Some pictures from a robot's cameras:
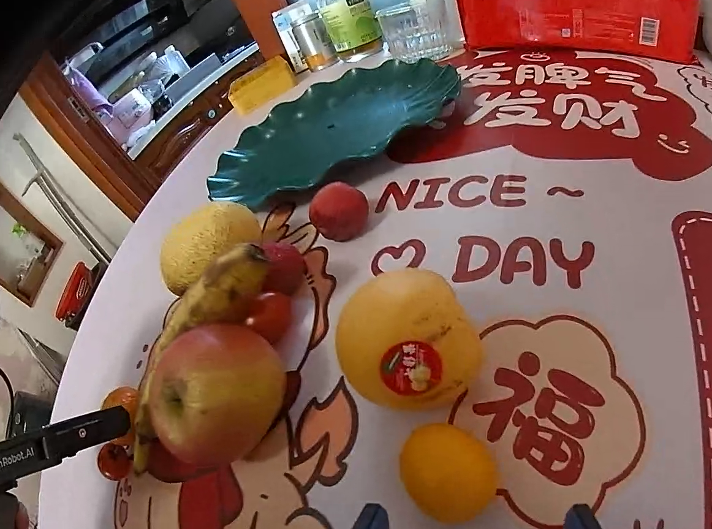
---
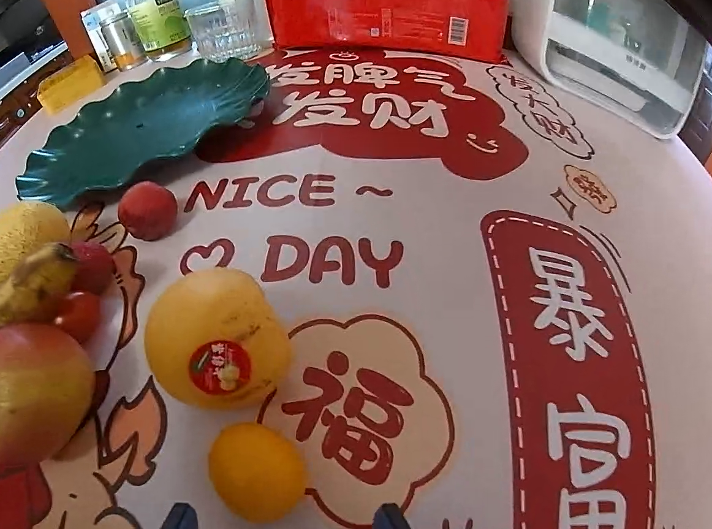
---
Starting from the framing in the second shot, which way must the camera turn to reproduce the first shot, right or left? Left.
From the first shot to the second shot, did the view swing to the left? No.
